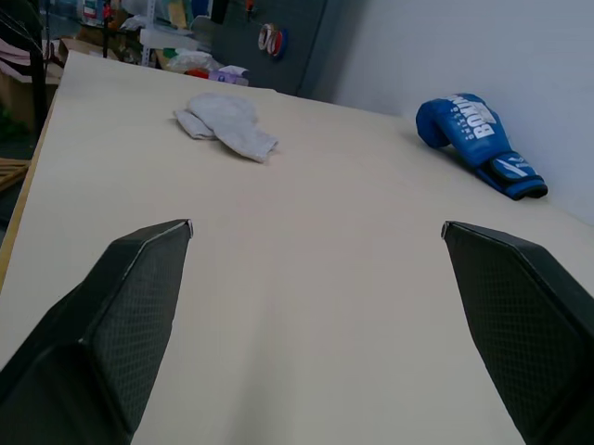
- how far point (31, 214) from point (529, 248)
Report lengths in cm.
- Roughly 29.2 cm in a straight line.
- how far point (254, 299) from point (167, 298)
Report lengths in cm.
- Roughly 15.2 cm in a straight line.
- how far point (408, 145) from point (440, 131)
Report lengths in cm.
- Roughly 6.9 cm in a straight line.
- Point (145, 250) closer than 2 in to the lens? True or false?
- false
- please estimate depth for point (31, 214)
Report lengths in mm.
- Depth: 250 mm.
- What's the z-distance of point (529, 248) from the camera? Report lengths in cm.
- Depth: 7.2 cm.
